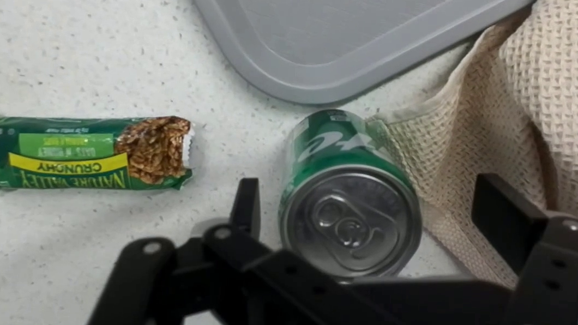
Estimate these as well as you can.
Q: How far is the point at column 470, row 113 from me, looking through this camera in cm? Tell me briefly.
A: About 24 cm from the camera.
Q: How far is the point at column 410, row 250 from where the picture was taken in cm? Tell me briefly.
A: The depth is 16 cm.
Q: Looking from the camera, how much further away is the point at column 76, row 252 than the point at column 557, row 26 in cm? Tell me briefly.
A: The gap is 10 cm.
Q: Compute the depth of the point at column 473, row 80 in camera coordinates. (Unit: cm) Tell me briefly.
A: That's 23 cm.
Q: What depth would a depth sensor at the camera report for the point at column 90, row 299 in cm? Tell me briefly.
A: The camera is 29 cm from the point at column 90, row 299.
